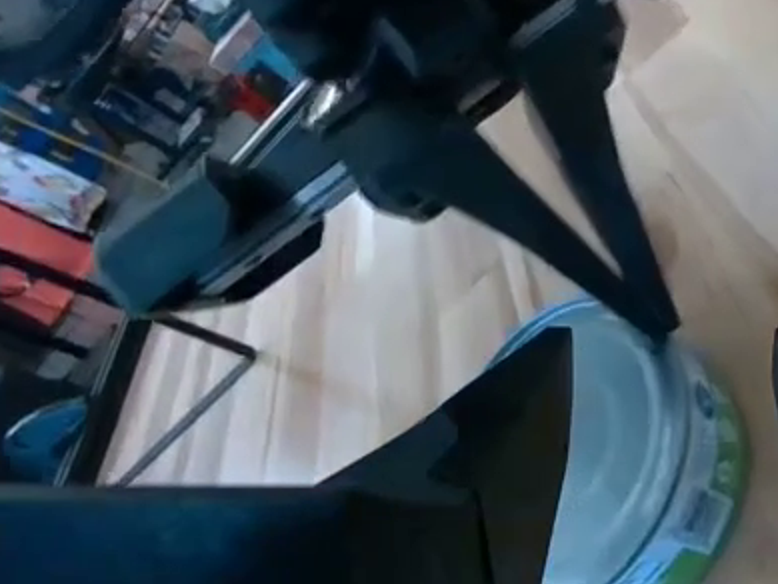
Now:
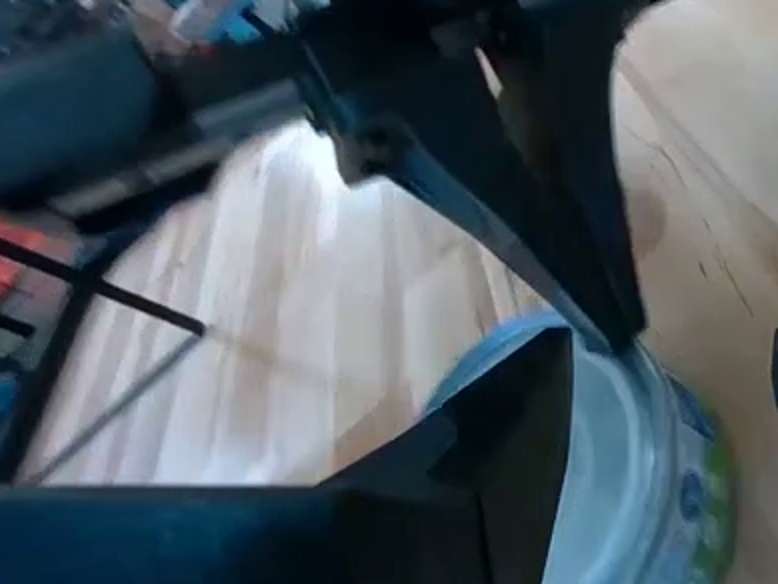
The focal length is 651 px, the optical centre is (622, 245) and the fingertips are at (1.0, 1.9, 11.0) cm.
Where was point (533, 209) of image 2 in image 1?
[553, 236]
